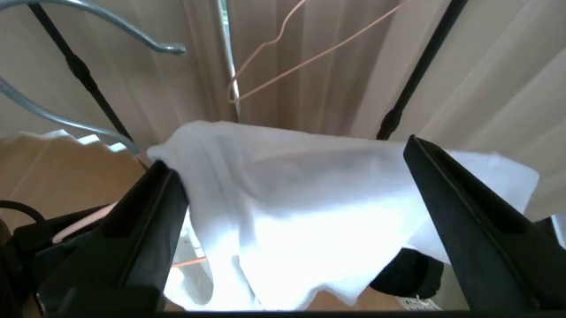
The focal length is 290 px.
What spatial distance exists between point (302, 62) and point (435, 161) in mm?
659

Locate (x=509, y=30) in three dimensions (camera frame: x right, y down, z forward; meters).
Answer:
(0.471, -0.267, 0.584)

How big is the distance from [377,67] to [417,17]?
5.54 inches

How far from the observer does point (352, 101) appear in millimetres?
839

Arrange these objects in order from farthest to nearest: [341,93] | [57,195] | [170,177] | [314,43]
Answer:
[57,195] > [341,93] > [314,43] > [170,177]

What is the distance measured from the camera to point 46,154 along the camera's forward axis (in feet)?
4.681

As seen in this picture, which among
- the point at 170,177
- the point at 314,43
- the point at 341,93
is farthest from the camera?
the point at 341,93

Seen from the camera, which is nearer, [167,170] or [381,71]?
[167,170]

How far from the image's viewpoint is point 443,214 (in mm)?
115

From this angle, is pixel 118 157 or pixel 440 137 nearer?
pixel 440 137

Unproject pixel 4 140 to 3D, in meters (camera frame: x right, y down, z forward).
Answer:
(-1.450, -0.093, 1.458)

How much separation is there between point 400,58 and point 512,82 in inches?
11.14

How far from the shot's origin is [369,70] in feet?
2.370

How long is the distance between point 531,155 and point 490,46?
497 mm

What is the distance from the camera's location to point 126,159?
1.438 meters

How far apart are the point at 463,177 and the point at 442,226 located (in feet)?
0.075

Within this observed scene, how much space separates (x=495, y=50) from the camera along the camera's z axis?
0.627m

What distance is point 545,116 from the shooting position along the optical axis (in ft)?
2.450

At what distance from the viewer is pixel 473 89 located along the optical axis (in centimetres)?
72.4

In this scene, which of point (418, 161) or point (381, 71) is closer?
point (418, 161)

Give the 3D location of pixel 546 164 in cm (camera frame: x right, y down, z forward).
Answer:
(86.5, 2.0, 92.5)

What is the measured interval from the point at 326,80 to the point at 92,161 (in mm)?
1251

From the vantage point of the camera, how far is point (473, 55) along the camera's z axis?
0.649 m
